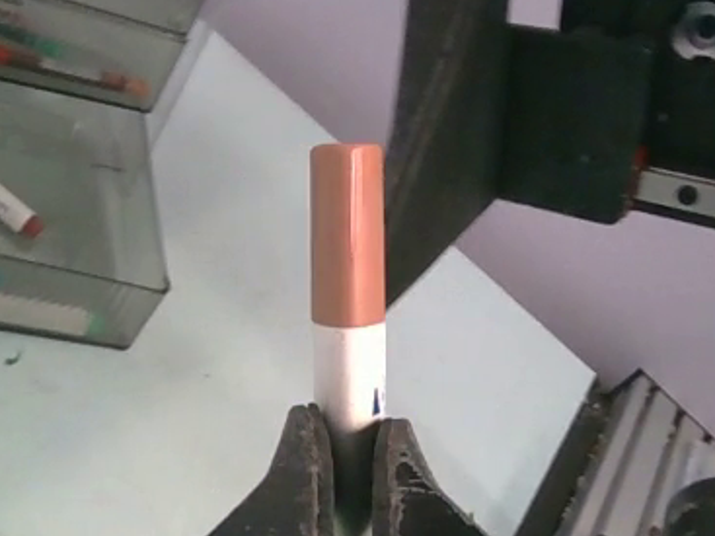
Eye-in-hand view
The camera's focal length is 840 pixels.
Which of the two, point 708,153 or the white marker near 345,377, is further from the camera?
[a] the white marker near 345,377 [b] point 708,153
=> b
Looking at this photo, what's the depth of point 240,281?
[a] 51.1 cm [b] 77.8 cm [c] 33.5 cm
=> a
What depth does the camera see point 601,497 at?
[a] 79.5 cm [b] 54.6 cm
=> b
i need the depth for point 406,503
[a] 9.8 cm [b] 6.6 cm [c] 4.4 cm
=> a
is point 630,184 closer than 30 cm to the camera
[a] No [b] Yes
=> b
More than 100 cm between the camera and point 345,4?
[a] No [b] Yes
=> a
